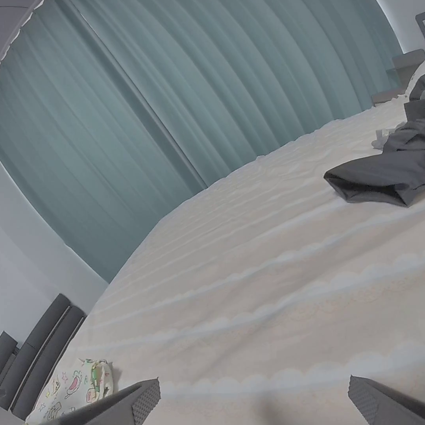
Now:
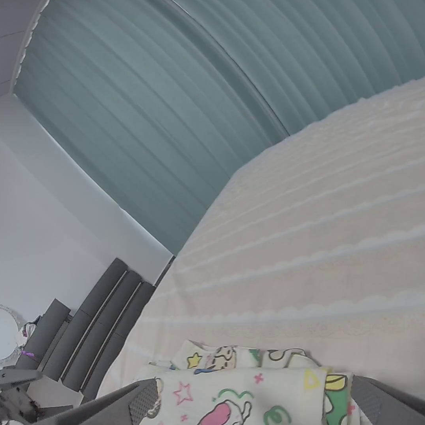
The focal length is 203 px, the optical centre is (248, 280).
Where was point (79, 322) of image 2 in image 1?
[25, 354]
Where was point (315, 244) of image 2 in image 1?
[142, 303]
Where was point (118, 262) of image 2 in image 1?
[62, 298]
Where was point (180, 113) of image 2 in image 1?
[117, 164]
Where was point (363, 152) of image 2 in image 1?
[205, 227]
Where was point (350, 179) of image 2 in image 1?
[182, 254]
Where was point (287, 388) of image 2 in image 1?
[87, 373]
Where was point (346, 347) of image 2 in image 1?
[121, 360]
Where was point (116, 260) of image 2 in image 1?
[60, 295]
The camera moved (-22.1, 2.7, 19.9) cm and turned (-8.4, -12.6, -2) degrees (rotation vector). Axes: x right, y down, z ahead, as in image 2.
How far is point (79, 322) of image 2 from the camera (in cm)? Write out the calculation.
In image 1: (25, 354)
Lens distortion: too large to triangulate
Depth by eye ~ 134.7 cm
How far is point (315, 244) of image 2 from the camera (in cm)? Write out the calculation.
In image 1: (142, 303)
Lens distortion: too large to triangulate
Depth by eye ~ 25.2 cm
